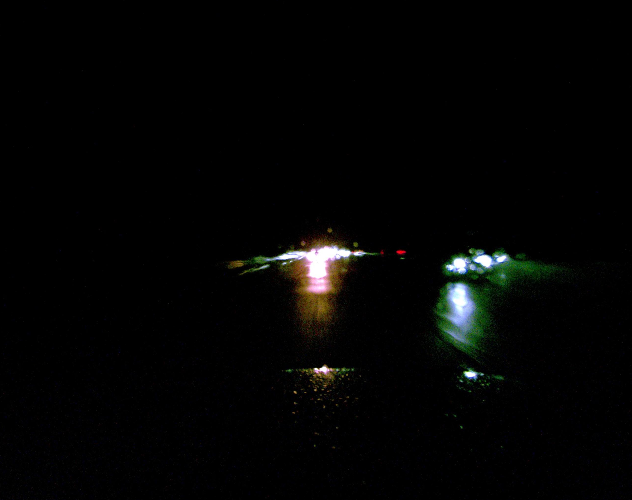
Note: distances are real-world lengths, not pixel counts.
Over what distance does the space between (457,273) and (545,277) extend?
377 centimetres

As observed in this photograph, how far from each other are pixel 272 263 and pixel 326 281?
16.8 meters

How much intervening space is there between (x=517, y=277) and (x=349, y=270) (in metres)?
9.88

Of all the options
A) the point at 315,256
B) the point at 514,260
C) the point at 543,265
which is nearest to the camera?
the point at 543,265

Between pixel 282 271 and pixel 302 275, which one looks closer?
pixel 302 275

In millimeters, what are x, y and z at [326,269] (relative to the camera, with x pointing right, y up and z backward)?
(845, -1696, -19185)

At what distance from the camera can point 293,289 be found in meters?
10.0

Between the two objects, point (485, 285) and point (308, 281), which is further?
point (308, 281)

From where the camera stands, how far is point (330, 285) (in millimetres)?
10818

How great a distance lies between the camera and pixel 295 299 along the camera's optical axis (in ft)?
25.9

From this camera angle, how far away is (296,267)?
22919 mm

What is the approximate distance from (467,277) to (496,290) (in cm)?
398

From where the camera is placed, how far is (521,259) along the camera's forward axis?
16.1 metres

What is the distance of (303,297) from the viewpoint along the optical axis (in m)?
8.28

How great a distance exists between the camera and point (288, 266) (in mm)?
25146

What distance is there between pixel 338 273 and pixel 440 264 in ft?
21.3

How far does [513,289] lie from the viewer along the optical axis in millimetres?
8540

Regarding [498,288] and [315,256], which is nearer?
[498,288]

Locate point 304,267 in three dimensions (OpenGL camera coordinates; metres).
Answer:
(-1.17, -1.75, -22.67)

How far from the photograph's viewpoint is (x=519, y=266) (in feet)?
52.8

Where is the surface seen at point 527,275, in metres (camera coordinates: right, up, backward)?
(11.48, -1.39, -12.18)

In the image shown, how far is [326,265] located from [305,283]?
1398 cm

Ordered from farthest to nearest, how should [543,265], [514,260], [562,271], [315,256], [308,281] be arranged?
1. [315,256]
2. [514,260]
3. [543,265]
4. [562,271]
5. [308,281]
